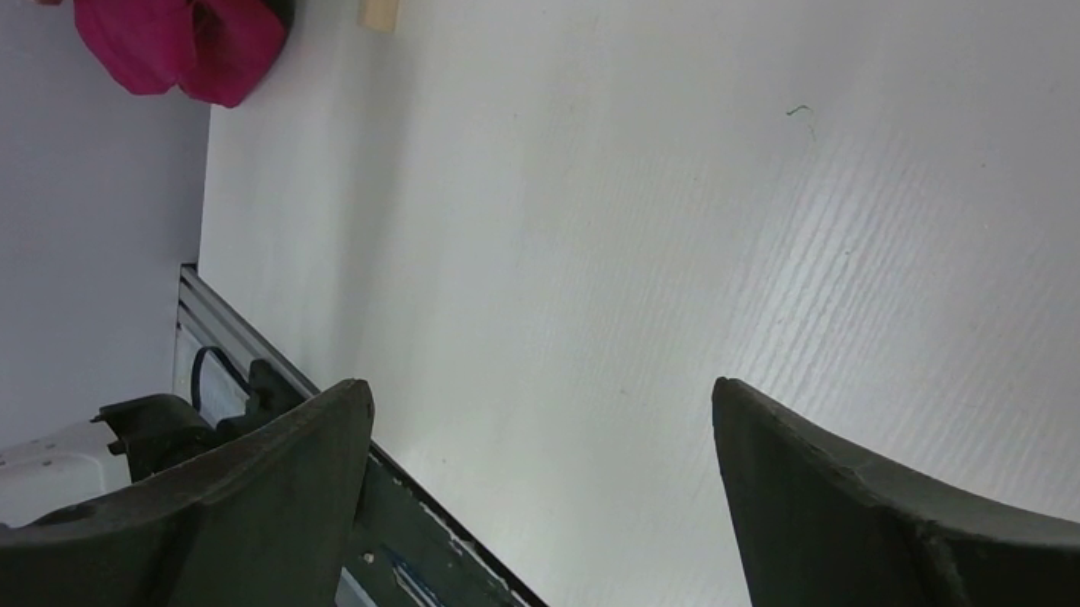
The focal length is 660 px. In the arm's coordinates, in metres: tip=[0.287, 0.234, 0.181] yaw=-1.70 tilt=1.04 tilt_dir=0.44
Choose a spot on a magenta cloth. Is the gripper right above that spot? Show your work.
Magenta cloth: pixel (179, 28)
Going straight down, the gripper lands at: (817, 333)
Offset right in the picture: about -0.389 m
Offset up in the picture: about 0.189 m
Picture right, in the arm's axes = (cos(yaw), sin(yaw)) = (cos(-1.70), sin(-1.70)) = (-0.129, -0.992)
Picture up, in the arm's axes = (-sin(yaw), cos(yaw)) = (0.992, -0.129)
Move = offset right * picture right + offset up * picture up = -0.389 * (-0.129, -0.992) + 0.189 * (0.992, -0.129) = (0.238, 0.362) m
New position = tip + move = (0.287, 0.234) + (0.238, 0.362) = (0.525, 0.596) m
Length of the move = sqrt(0.238^2 + 0.362^2) = 0.433 m
Lined up (within 0.02 m)? 0.433 >= 0.02, so no
